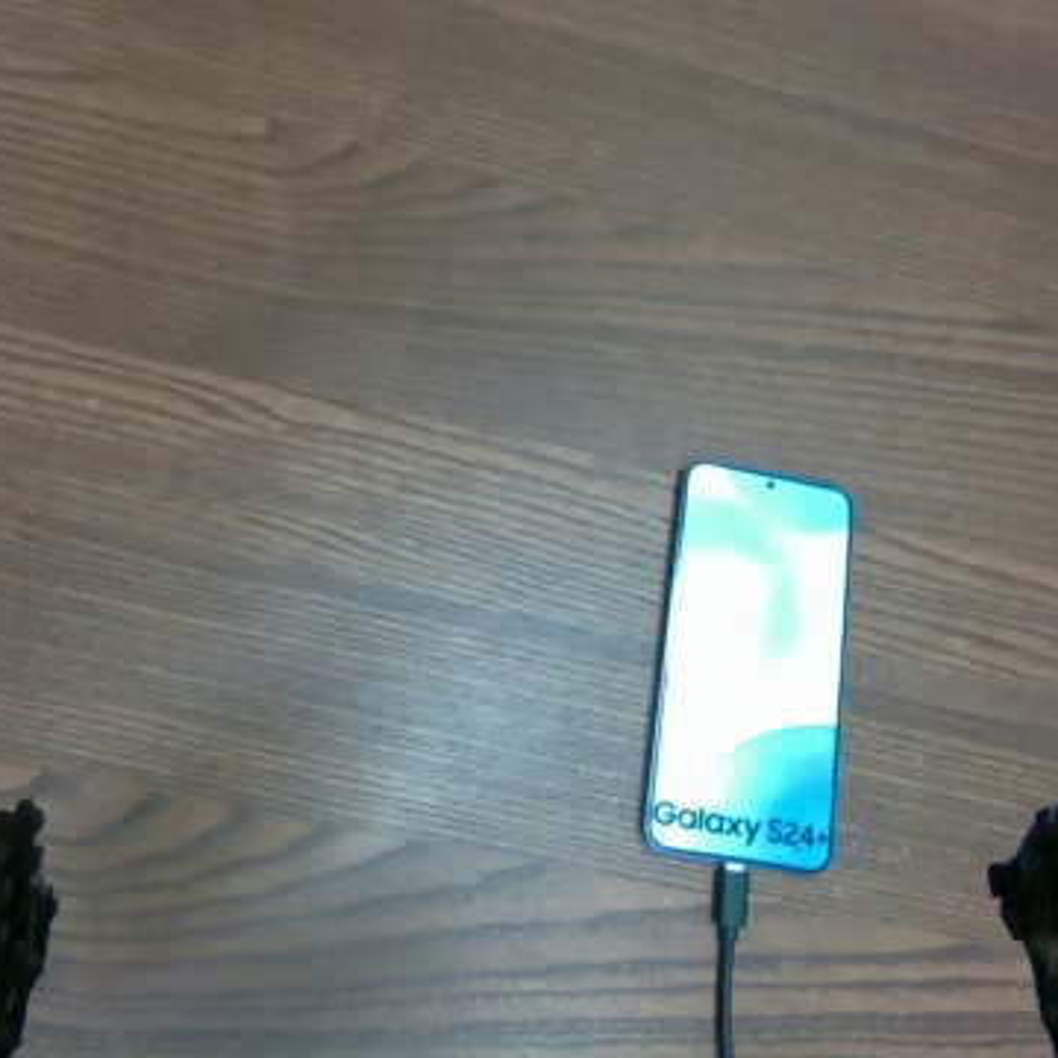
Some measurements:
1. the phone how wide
about 7.4 centimetres
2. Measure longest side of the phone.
about 15.5 centimetres
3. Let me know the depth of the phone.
about 38.1 centimetres
